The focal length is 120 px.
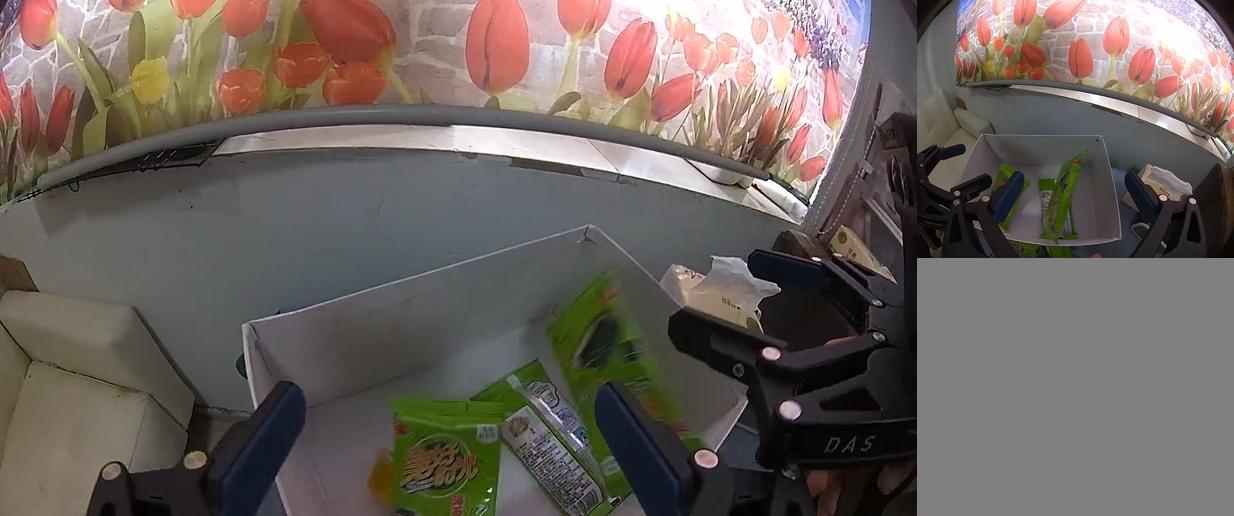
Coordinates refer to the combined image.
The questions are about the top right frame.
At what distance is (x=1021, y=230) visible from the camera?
197 mm

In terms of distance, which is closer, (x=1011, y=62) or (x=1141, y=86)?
(x=1141, y=86)

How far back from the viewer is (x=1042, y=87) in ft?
1.279

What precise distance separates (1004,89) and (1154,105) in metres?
0.536

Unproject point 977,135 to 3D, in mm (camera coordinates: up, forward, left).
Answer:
(13, 642, 651)

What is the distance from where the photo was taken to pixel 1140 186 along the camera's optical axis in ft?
0.261

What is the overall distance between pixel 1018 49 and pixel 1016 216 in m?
0.434

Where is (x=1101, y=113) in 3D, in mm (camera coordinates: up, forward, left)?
(68, 340, -80)

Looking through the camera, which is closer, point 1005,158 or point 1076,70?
point 1076,70

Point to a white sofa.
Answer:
(938, 127)

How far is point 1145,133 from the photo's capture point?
31.6 cm

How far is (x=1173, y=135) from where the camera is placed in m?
0.277

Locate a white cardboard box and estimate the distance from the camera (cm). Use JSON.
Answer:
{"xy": [1106, 170], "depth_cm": 21.0}

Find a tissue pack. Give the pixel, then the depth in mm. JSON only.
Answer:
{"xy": [1162, 186], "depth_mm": 192}

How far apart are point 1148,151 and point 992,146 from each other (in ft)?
1.535

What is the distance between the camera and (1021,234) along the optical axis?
0.619 feet

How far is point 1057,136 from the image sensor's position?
0.249 meters

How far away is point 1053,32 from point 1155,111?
0.321m

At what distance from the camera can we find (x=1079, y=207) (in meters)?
0.251

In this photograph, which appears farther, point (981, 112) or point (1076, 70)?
point (981, 112)
